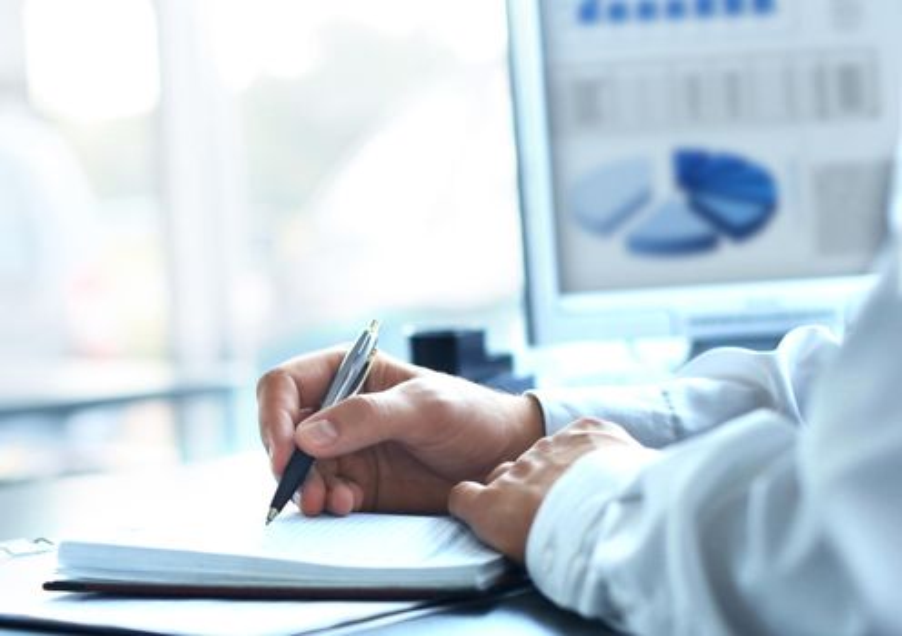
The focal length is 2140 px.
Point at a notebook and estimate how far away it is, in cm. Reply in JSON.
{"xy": [284, 560], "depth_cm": 95.3}
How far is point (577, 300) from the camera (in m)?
1.567
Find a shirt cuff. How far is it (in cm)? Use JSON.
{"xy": [579, 529], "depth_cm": 91.5}
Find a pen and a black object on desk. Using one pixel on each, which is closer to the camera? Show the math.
Pen: pixel (333, 395), depth ≈ 113.5 cm
Black object on desk: pixel (466, 358), depth ≈ 151.9 cm
Comparison: 113.5 < 151.9
Closer: pen
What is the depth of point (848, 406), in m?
0.793
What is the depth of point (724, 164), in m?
1.553
